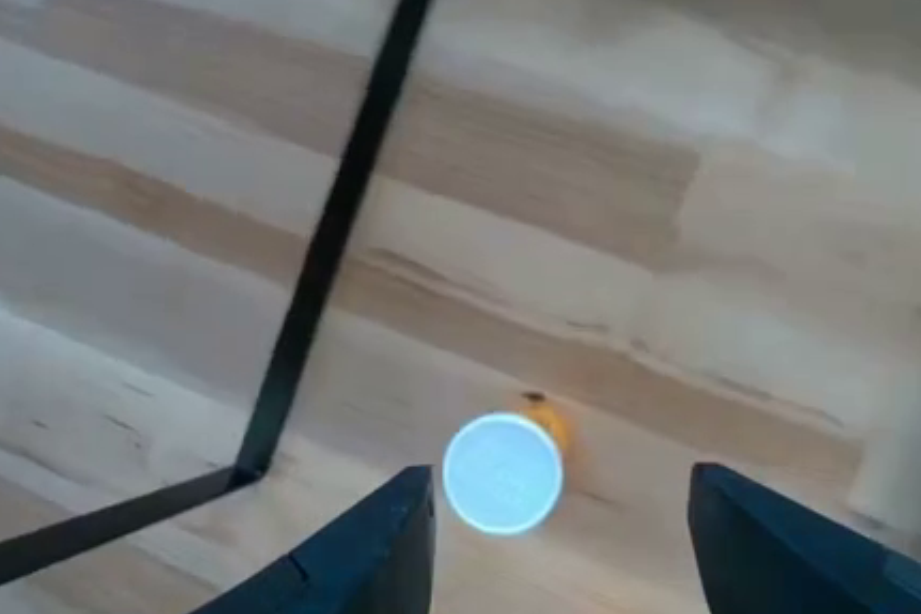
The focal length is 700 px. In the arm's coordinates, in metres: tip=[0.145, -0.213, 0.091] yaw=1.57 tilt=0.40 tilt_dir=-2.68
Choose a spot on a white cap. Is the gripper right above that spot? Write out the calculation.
White cap: pixel (501, 465)
Spot straight below the gripper: (604, 434)
Error right in the picture: about -0.019 m
Error up in the picture: about -0.001 m
Picture right, in the arm's axes = (cos(yaw), sin(yaw)) = (cos(1.57), sin(1.57)) = (0.001, 1.000)
Picture up, in the arm's axes = (-sin(yaw), cos(yaw)) = (-1.000, 0.001)
Move = error right * picture right + error up * picture up = -0.019 * (0.001, 1.000) + (-0.001) * (-1.000, 0.001) = (0.001, -0.019) m
New position = tip + move = (0.145, -0.213) + (0.001, -0.019) = (0.146, -0.232) m
Distance to move = sqrt(0.001^2 + (-0.019)^2) = 0.019 m
Lined up (within 0.02 m)? 0.019 < 0.02, so yes
